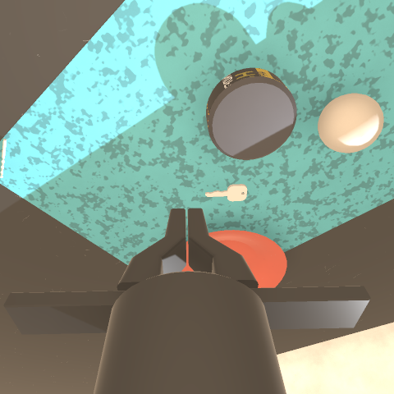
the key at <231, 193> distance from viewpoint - 37.5 cm
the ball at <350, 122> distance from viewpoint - 27.0 cm
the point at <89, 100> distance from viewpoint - 29.7 cm
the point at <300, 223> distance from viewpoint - 42.0 cm
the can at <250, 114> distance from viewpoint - 27.7 cm
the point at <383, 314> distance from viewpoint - 58.6 cm
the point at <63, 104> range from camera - 29.8 cm
